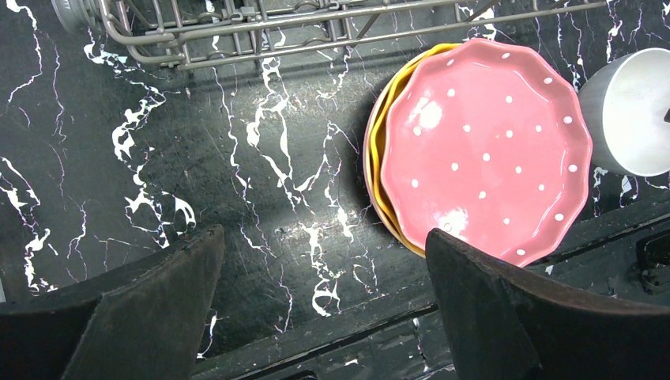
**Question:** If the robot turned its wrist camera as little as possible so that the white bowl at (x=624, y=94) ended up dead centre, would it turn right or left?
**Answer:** right

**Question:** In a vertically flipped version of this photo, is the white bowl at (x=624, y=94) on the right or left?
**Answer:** right

